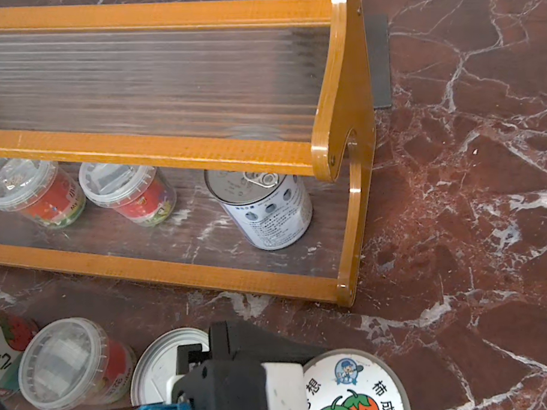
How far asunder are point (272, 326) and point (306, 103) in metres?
0.20

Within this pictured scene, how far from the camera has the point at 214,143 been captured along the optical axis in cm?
29.0

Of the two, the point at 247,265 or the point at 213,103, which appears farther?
the point at 247,265

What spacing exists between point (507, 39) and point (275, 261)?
0.36 m

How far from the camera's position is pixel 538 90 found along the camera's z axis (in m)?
0.41

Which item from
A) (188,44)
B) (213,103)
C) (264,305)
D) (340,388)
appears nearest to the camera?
(340,388)

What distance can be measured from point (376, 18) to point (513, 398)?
44.6cm

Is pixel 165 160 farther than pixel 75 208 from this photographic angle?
No

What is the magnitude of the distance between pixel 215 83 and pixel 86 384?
242mm

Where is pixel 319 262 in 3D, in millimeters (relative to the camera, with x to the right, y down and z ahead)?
(48, 54, 398)

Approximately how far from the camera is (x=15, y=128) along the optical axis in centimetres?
35.8

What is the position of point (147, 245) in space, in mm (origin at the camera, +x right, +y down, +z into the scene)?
(-130, 43, 470)

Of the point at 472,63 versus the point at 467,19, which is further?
the point at 467,19

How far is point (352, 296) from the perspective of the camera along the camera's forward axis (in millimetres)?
348

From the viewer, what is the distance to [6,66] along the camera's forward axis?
1.324 feet

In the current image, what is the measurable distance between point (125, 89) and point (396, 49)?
31.6 centimetres

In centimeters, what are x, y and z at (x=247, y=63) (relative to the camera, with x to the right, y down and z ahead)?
(-1.6, -9.8, 32.5)

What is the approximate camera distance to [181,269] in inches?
16.33

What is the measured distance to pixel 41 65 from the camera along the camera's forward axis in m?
0.39

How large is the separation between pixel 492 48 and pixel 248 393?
18.45 inches

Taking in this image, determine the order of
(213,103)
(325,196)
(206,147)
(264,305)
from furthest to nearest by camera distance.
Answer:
(325,196) → (264,305) → (213,103) → (206,147)

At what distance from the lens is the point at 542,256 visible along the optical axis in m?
0.33

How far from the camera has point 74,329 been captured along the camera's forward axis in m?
0.37
